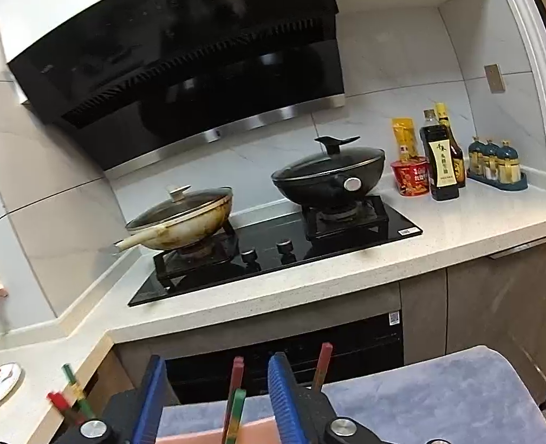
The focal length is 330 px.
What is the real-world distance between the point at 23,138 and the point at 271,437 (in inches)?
37.80

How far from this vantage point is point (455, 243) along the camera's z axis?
652mm

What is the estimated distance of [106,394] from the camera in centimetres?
61.4

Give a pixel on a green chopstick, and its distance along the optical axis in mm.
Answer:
(230, 432), 242 mm

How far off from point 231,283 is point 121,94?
0.66m

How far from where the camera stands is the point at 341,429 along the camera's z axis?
2.96 inches

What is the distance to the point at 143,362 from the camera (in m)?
0.73

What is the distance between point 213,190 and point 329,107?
493 mm

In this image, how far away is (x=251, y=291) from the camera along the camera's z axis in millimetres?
702

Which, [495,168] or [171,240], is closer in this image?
[171,240]

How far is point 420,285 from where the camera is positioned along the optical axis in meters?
0.68

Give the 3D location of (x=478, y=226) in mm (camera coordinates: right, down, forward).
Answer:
(498, -13, 702)

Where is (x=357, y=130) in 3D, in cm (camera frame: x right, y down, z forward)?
(31.1, -33.4, 116.4)

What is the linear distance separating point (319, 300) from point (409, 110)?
2.792 ft

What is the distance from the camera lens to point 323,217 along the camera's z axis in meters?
0.96

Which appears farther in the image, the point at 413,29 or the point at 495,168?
the point at 413,29

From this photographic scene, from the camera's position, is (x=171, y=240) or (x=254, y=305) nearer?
(x=254, y=305)

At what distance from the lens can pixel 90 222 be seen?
3.263 ft
